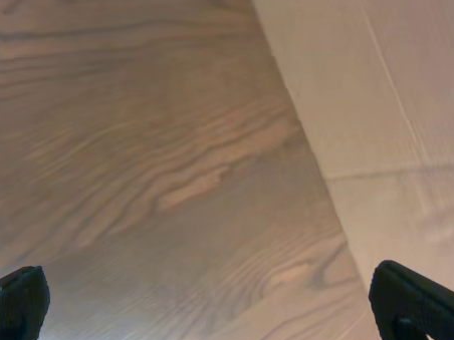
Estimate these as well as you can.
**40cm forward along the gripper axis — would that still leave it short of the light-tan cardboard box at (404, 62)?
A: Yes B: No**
B

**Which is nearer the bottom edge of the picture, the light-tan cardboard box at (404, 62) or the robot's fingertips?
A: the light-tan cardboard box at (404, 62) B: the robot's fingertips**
B

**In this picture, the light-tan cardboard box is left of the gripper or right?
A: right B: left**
A

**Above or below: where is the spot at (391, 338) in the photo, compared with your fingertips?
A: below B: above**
A

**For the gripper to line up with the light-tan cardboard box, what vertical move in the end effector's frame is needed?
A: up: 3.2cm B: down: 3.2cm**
A

